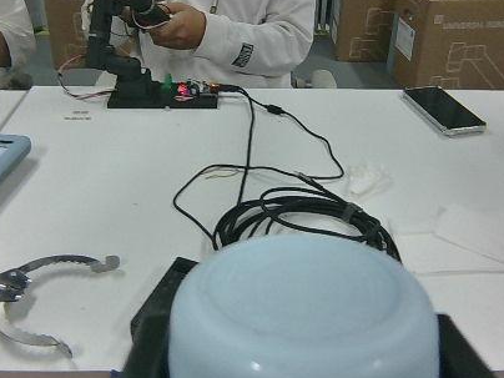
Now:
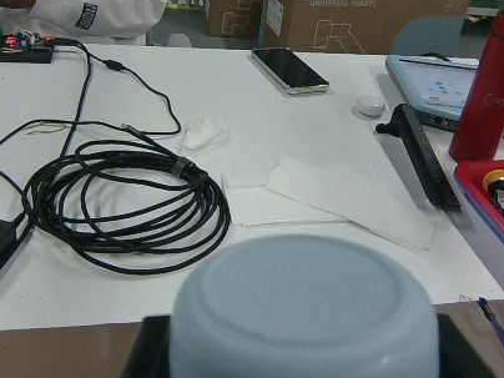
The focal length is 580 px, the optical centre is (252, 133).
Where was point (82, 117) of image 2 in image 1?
[252, 162]
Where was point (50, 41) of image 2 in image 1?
[215, 88]
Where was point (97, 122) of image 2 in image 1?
[267, 167]
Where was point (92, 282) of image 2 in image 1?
hidden
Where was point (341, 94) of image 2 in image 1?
[499, 134]
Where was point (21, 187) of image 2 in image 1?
[210, 231]
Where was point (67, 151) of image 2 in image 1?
[244, 196]
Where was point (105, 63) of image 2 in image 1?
[266, 107]
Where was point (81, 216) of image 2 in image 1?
hidden
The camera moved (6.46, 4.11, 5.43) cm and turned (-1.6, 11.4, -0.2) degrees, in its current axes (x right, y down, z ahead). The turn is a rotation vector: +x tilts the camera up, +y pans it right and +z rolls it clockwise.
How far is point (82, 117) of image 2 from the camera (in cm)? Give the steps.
Same point in image 1: (252, 162)
Lens distortion: small
Without the rotation = (252, 162) rotated by (1.6, -11.4, 0.2) degrees = (135, 146)
Shift in x = 135 − 82 = 53 px
Pixels from centre = 135 − 252 = -117 px
Depth = (focal length × move right − pixels from centre × move ahead) / shift = (580 × 6.46 − (-117) × 5.43) / 53 = (3746.8 − (-635.31)) / 53 = 4382.11 / 53 = 82.7 cm
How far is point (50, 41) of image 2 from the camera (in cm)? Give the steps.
Same point in image 1: (215, 88)
Lens distortion: small
Without the rotation = (215, 88) rotated by (1.6, -11.4, 0.2) degrees = (96, 69)
Shift in x = 96 − 50 = 46 px
Pixels from centre = 96 − 252 = -156 px
Depth = (focal length × move right − pixels from centre × move ahead) / shift = (580 × 6.46 − (-156) × 5.43) / 46 = (3746.8 − (-847.08)) / 46 = 4593.88 / 46 = 99.9 cm
